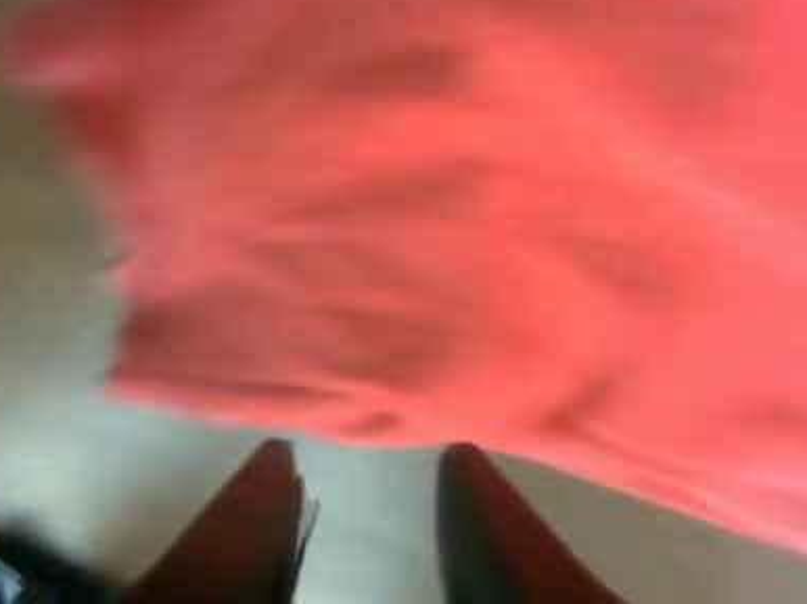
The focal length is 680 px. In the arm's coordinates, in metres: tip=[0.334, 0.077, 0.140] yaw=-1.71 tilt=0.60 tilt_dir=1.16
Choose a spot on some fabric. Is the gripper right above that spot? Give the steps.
Fabric: at (546, 126)
Where the gripper would land: (625, 231)
Offset right in the image: about -0.026 m
Offset up in the image: about 0.032 m
Image right, in the arm's axes = (cos(yaw), sin(yaw)) = (cos(-1.71), sin(-1.71)) = (-0.139, -0.990)
Image up, in the arm's axes = (-sin(yaw), cos(yaw)) = (0.990, -0.139)
Move = offset right * image right + offset up * image up = -0.026 * (-0.139, -0.990) + 0.032 * (0.990, -0.139) = (0.035, 0.021) m
Target = tip + move = (0.334, 0.077) + (0.035, 0.021) = (0.369, 0.098) m
Distance to move = sqrt(0.035^2 + 0.021^2) = 0.041 m
Lined up (within 0.02 m)? 0.041 >= 0.02, so no
